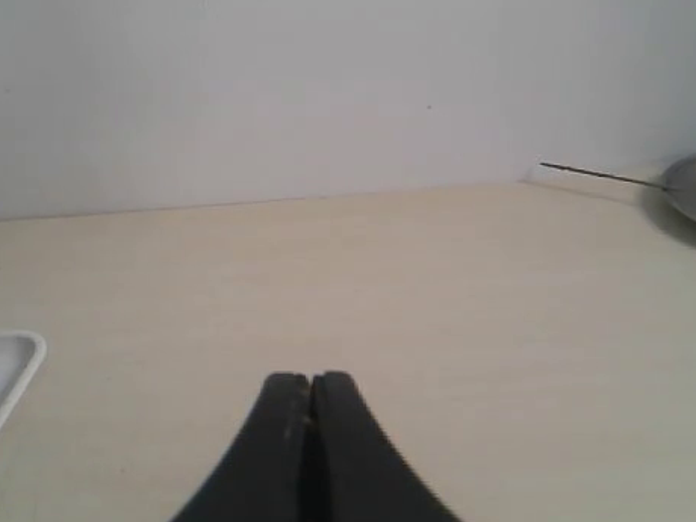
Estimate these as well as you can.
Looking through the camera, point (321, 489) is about 3.8 inches away.
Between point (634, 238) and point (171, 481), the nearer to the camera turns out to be point (171, 481).
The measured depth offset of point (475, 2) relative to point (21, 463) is 7.2 inches.
